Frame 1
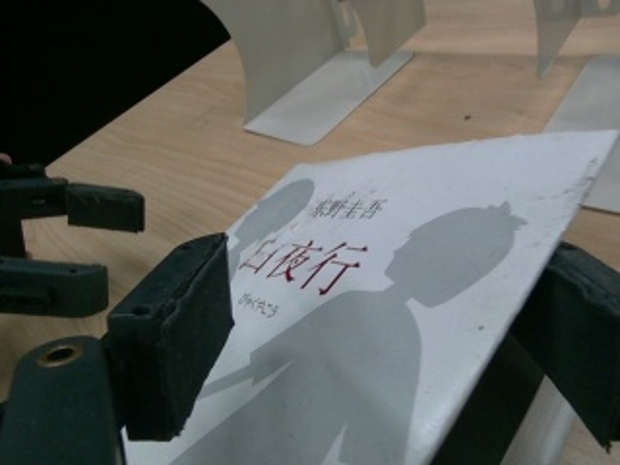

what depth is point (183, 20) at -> I'd say 33.2 in.
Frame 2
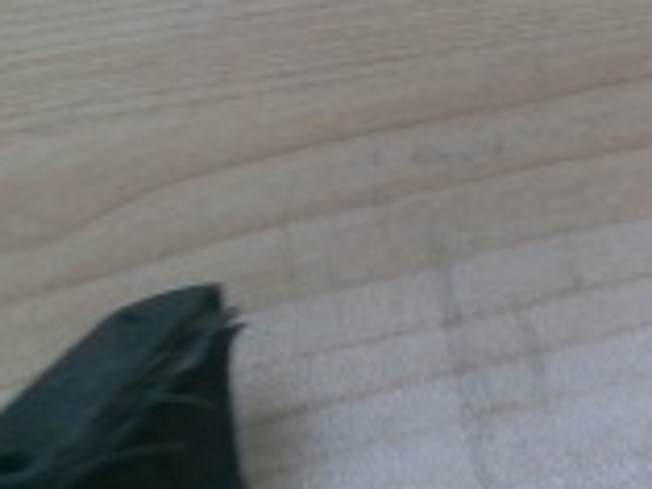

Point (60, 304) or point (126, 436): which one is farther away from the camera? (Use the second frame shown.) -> That's point (60, 304).
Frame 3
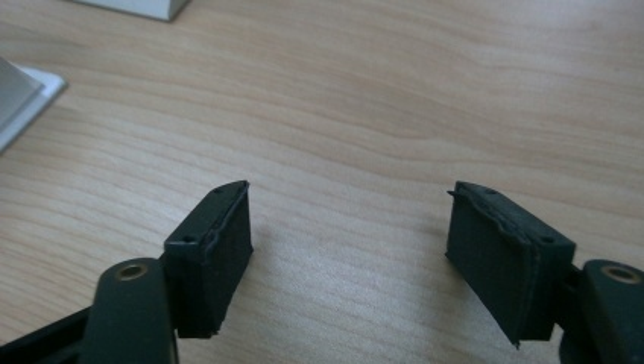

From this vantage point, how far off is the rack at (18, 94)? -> It's roughly 5.3 in from the lens.
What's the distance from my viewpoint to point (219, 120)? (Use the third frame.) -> The depth is 5.3 in.
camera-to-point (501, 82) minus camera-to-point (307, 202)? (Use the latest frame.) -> Just about 0.9 in.
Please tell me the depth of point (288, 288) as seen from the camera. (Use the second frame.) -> I'd say 4.5 in.
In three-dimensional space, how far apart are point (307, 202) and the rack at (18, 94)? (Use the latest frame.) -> The distance is about 5.0 in.
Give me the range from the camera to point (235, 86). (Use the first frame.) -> About 17.2 in from the camera.
